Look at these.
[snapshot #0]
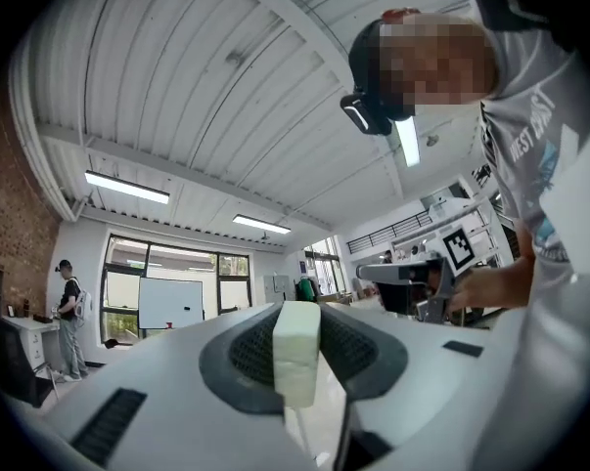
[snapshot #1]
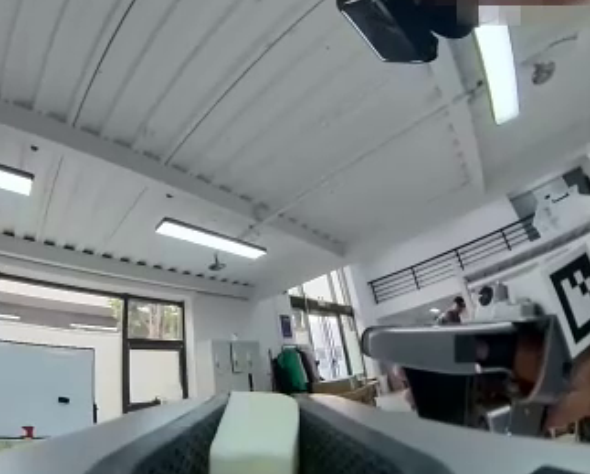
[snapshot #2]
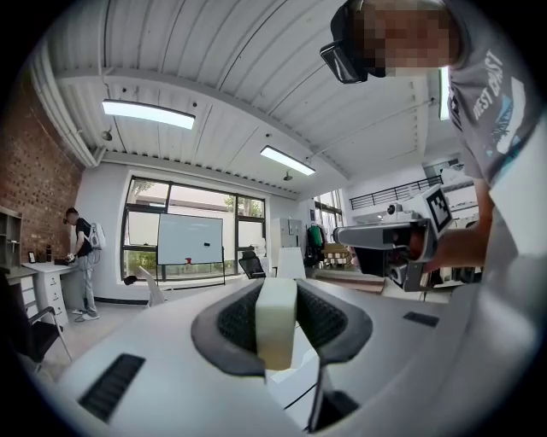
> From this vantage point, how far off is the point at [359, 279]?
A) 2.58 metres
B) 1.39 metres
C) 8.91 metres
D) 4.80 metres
A) 2.58 metres
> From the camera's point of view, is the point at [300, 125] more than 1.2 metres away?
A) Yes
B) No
A) Yes
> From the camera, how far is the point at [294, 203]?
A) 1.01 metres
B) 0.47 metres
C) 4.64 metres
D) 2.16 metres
C) 4.64 metres
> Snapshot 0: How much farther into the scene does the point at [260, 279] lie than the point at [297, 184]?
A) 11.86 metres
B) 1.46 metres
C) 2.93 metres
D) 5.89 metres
B) 1.46 metres
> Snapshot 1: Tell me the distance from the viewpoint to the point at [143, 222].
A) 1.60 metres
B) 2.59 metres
B) 2.59 metres
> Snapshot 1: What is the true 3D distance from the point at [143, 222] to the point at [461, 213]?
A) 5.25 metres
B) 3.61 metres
B) 3.61 metres
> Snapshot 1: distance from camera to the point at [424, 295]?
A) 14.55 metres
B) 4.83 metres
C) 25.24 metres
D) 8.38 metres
D) 8.38 metres
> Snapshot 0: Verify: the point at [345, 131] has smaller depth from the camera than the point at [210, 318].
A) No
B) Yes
B) Yes
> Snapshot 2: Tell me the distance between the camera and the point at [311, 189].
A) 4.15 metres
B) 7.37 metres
A) 4.15 metres
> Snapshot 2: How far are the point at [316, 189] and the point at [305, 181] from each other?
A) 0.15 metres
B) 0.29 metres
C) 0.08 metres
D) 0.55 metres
D) 0.55 metres
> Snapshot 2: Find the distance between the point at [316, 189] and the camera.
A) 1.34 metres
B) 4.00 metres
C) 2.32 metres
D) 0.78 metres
B) 4.00 metres
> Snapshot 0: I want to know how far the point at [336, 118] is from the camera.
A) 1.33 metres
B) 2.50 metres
A) 1.33 metres
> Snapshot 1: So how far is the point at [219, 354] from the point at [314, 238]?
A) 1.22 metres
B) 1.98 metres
B) 1.98 metres
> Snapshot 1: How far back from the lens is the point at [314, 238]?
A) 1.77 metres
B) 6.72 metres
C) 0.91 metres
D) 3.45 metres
D) 3.45 metres
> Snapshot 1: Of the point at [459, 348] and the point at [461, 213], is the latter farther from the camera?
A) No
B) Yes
B) Yes
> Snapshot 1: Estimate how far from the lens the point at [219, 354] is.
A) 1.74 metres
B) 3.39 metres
B) 3.39 metres
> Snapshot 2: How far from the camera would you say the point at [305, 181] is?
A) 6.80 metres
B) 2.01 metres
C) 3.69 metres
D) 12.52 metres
C) 3.69 metres
